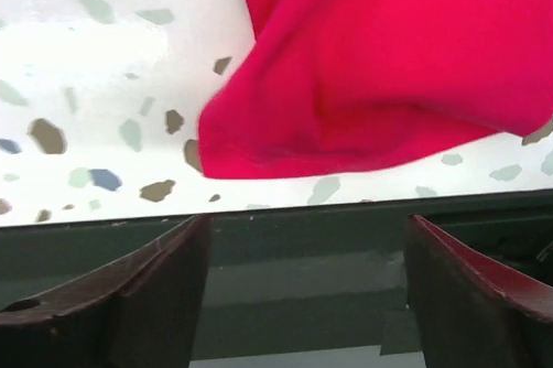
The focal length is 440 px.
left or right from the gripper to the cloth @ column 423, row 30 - Right
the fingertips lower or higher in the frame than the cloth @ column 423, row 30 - Lower
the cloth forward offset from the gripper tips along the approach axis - 8.9 cm
